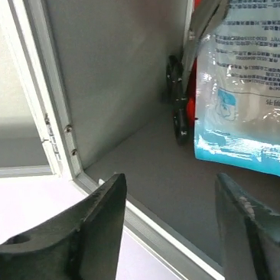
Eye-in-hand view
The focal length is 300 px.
sensor-to-spot at pixel [219, 184] distance - 124 millimeters
viewer distance to the spot at pixel [180, 216] - 177 millimeters
the spot at pixel [66, 13] distance to camera - 140 millimeters
distance camera to the spot at pixel [115, 73] - 185 millimeters
the spot at pixel [82, 65] observed depth - 163 millimeters
